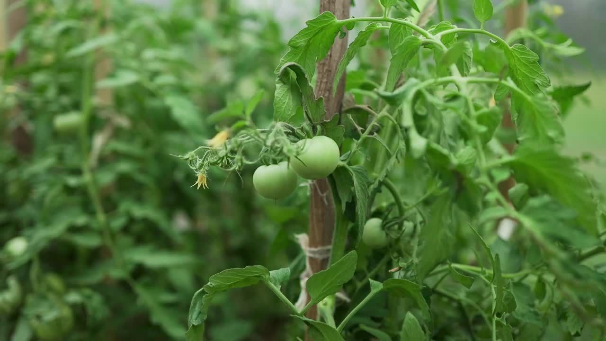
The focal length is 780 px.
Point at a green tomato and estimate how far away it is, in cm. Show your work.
Pixel: (316, 157)
Endpoints: (295, 171), (336, 144)
Size in the image = sqrt((336 - 295)^2 + (171 - 144)^2) = 49 px
True size: about 5.0 cm
Distance = focal length * true size / size in the image = 780 * 5.0 / 49 = 79.6 cm
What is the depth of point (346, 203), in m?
0.909
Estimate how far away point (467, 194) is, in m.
0.752
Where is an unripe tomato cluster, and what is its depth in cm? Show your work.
Pixel: (300, 165)
Endpoints: (257, 190), (338, 146)
Size in the image = sqrt((338 - 257)^2 + (190 - 146)^2) = 92 px
True size: about 9.6 cm
Distance = focal length * true size / size in the image = 780 * 9.6 / 92 = 81.4 cm
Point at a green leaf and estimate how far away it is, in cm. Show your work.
Pixel: (556, 180)
Endpoints: (518, 146), (595, 219)
Size in the image = sqrt((595 - 518)^2 + (219 - 146)^2) = 106 px
True size: about 9.7 cm
Distance = focal length * true size / size in the image = 780 * 9.7 / 106 = 71.4 cm
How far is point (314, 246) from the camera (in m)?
0.985
